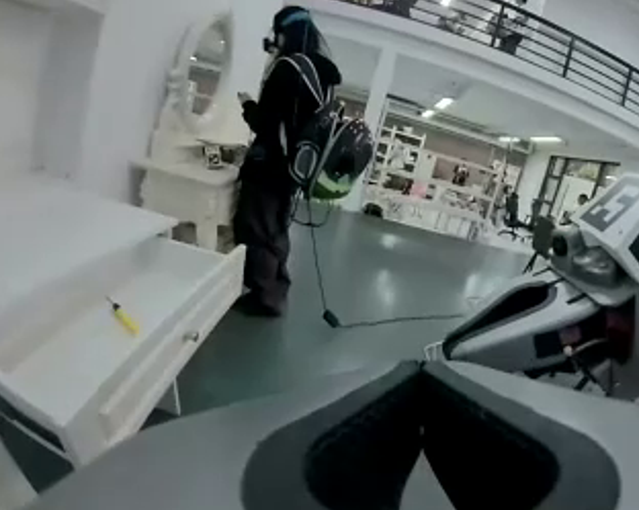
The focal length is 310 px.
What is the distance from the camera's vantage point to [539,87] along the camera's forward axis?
276.4 centimetres

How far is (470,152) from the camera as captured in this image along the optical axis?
4.36m

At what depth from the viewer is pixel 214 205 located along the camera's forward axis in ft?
4.36

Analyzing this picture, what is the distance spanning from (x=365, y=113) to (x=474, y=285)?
2.28 metres

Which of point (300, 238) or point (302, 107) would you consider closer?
point (302, 107)

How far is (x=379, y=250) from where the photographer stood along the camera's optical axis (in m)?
3.07

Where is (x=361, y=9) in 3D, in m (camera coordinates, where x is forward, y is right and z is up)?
(2.831, 0.291, 2.714)

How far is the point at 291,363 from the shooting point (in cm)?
151.4

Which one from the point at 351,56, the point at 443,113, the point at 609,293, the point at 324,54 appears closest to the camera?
the point at 609,293

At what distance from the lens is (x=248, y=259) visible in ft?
5.16

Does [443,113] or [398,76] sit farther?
[443,113]

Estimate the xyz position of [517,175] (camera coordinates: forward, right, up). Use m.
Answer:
(4.239, 3.189, 1.295)

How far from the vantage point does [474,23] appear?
2.90 metres

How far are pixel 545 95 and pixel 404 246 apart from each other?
264.3cm

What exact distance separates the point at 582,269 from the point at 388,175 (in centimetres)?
448.7

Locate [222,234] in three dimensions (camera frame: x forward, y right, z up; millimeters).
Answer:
(1506, -456, 90)

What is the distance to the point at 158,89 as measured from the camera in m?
1.27

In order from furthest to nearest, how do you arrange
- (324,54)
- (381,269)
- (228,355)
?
1. (381,269)
2. (228,355)
3. (324,54)

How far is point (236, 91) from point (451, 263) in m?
2.64

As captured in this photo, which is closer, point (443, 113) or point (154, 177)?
point (154, 177)

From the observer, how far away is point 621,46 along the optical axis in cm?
231.9

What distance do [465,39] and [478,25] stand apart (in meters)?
0.50

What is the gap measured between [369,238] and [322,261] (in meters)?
0.91
